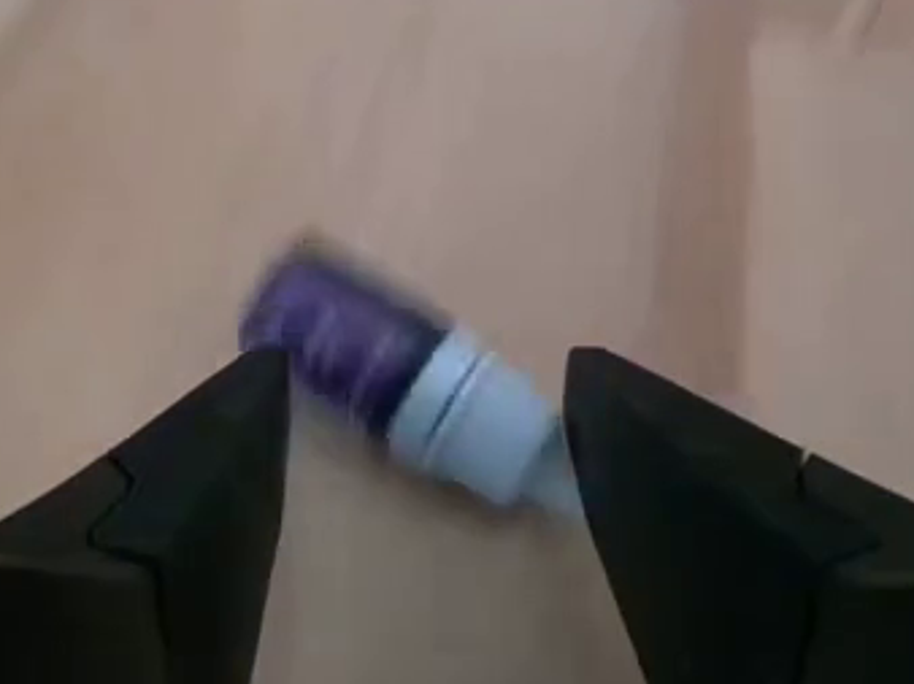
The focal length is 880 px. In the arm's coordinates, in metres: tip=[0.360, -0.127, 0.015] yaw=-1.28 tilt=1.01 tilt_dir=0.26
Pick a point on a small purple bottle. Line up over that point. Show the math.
Small purple bottle: at (401, 369)
Spot straight below the gripper: (429, 413)
Offset right in the image ≈ -0.004 m
Offset up in the image ≈ 0.005 m
Image right, in the arm's axes = (cos(yaw), sin(yaw)) = (cos(-1.28), sin(-1.28)) = (0.287, -0.958)
Image up, in the arm's axes = (-sin(yaw), cos(yaw)) = (0.958, 0.287)
Move = offset right × image right + offset up × image up = -0.004 × (0.287, -0.958) + 0.005 × (0.958, 0.287) = (0.004, 0.005) m
New position = tip + move = (0.360, -0.127) + (0.004, 0.005) = (0.364, -0.122) m
Distance to move = √(0.004² + 0.005²) = 0.006 m
Already lined up (within 0.02 m)? 0.006 < 0.02, so yes
